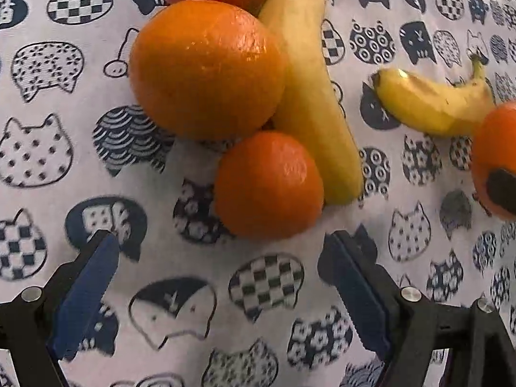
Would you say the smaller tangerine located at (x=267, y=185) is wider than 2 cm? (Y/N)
Y
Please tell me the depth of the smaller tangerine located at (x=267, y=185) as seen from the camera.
11 cm or so.
